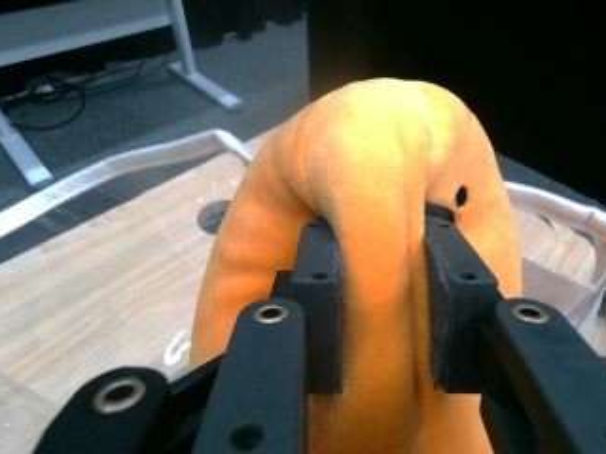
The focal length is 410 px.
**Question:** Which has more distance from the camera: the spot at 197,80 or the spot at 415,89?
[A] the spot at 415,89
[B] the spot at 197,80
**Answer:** [B] the spot at 197,80

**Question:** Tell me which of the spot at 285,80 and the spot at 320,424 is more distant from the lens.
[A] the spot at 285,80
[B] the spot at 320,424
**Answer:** [A] the spot at 285,80

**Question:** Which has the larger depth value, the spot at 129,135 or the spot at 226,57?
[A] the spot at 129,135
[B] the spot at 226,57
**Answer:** [B] the spot at 226,57

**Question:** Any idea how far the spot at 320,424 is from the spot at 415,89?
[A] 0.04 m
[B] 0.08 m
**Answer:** [B] 0.08 m

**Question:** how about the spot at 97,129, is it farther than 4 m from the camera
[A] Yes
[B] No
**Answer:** [B] No

